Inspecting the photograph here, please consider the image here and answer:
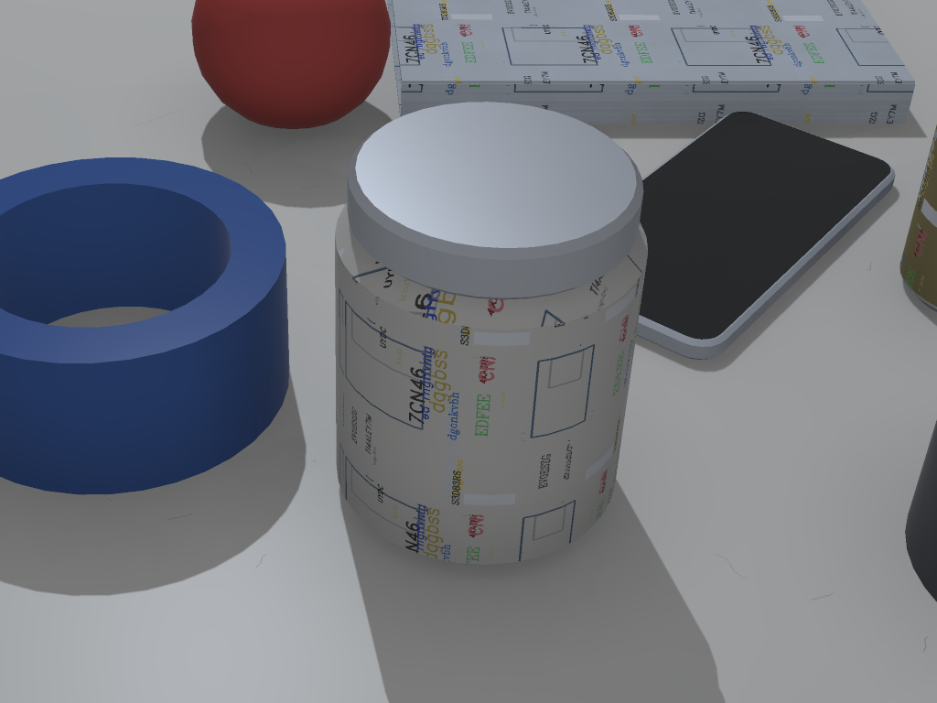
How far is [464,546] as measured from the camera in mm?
416

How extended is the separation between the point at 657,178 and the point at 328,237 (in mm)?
127

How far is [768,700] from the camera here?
0.395 metres

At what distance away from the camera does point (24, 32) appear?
670mm

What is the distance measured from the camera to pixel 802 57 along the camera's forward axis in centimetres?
64.4

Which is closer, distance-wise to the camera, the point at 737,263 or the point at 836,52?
the point at 737,263

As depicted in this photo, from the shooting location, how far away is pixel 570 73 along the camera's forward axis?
0.622m

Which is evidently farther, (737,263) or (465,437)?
(737,263)

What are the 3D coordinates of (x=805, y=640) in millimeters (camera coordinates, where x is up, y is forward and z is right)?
(-77, 412, 90)

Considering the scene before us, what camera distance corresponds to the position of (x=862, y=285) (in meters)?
0.546

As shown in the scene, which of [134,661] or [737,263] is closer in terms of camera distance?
[134,661]

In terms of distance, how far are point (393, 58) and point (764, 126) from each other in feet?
0.533

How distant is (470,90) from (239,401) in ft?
0.703

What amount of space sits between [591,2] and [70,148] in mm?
236

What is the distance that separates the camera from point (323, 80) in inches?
22.68

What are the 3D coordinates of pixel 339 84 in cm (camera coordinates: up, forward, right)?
(10.1, 58.1, -4.8)

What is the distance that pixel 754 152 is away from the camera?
0.601m
